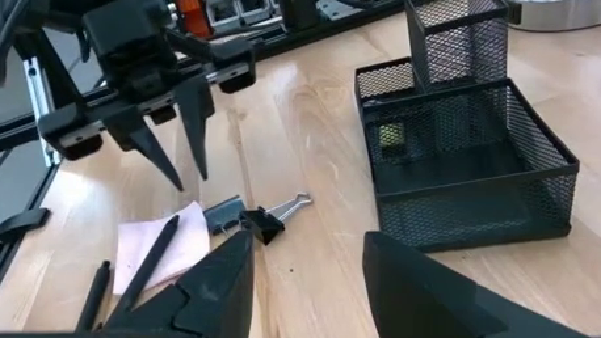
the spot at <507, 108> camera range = 304 millimetres
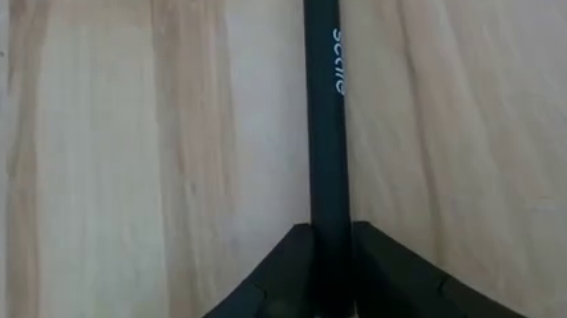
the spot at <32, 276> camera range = 116 millimetres
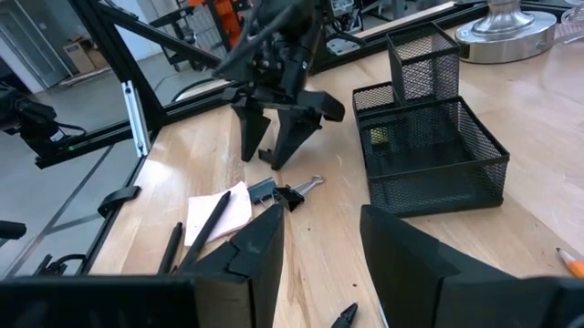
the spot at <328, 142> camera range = 392 millimetres
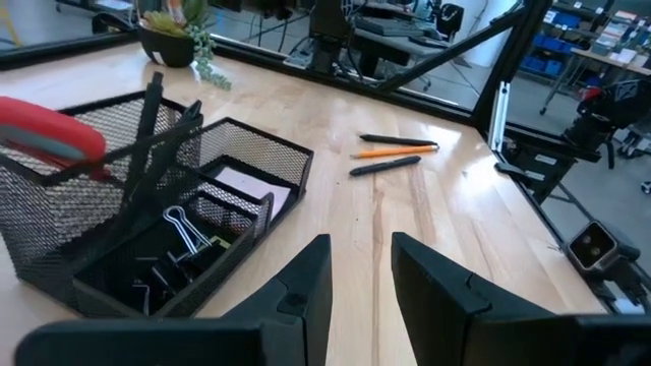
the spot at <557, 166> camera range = 711 millimetres
